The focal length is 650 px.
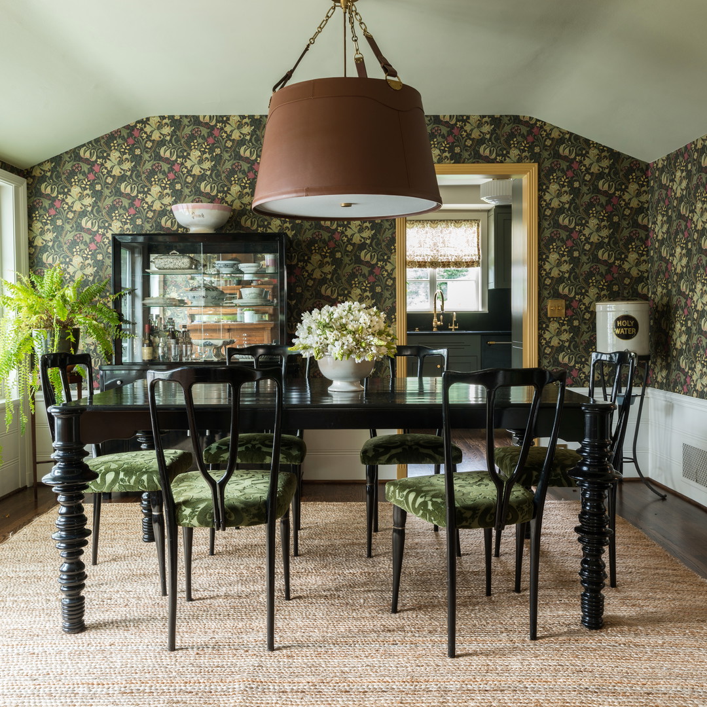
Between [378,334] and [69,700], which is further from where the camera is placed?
[378,334]

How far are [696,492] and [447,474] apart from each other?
8.51 feet

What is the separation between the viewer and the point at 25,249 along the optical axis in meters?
4.52

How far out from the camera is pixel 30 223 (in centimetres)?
459

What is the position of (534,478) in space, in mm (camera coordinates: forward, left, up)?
(2617, -726, -503)

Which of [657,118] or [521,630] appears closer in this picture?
[521,630]

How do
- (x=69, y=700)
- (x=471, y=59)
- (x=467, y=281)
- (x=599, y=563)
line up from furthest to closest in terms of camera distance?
(x=467, y=281)
(x=471, y=59)
(x=599, y=563)
(x=69, y=700)

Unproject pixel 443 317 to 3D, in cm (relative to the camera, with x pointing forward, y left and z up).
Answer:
(805, -111, 45)

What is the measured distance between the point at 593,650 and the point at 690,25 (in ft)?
8.81

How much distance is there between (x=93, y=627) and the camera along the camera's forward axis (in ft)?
7.63

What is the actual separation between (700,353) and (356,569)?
2490mm

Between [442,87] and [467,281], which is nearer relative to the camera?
[442,87]

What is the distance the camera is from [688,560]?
3.01m

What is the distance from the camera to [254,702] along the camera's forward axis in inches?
72.9

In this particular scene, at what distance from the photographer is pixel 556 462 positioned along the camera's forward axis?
268cm

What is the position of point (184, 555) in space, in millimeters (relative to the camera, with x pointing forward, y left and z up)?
(2840, 736, -879)

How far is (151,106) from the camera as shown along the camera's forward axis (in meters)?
4.38

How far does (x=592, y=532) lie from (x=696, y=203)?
257 centimetres

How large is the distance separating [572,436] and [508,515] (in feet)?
1.42

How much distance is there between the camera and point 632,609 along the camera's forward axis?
8.05 ft

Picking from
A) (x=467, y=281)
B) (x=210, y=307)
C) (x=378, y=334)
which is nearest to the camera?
(x=378, y=334)

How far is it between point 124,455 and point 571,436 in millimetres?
1843

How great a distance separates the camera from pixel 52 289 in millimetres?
4051
